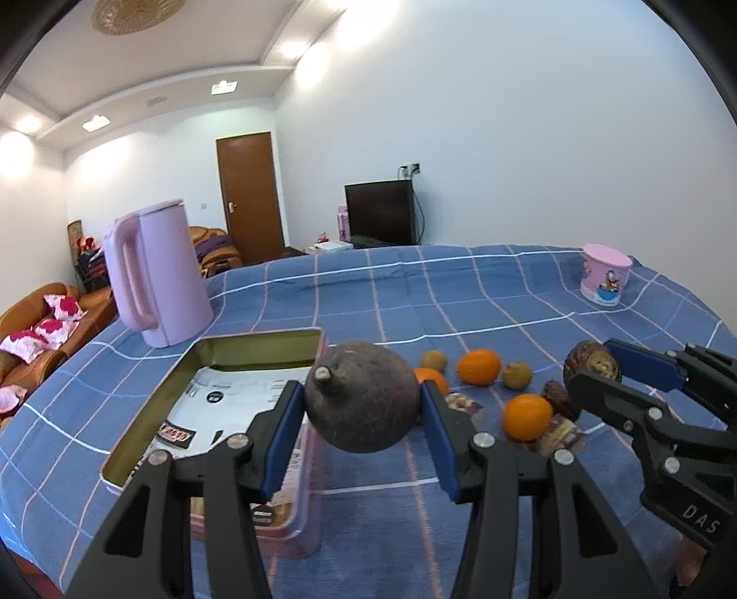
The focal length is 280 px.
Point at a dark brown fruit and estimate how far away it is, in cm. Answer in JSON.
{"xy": [362, 398], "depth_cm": 9.6}
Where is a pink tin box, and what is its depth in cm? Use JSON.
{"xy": [597, 281], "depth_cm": 34.4}
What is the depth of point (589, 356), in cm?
10.5
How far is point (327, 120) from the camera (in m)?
2.272
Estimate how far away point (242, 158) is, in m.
3.506
